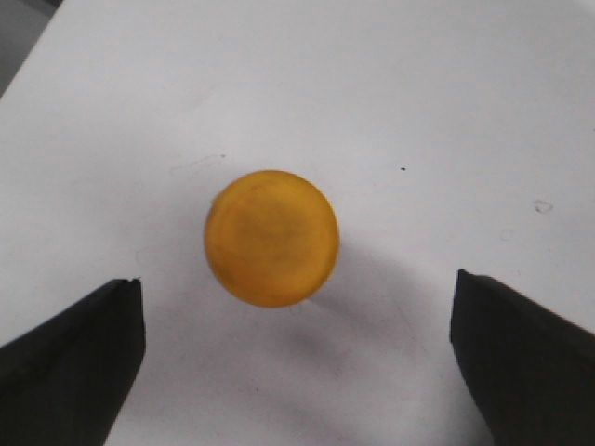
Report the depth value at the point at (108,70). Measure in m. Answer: 0.197 m
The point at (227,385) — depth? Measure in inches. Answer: 7.7 in
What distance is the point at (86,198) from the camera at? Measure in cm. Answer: 19.2 cm
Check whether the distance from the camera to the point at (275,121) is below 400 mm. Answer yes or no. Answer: yes
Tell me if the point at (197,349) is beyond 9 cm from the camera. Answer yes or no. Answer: yes
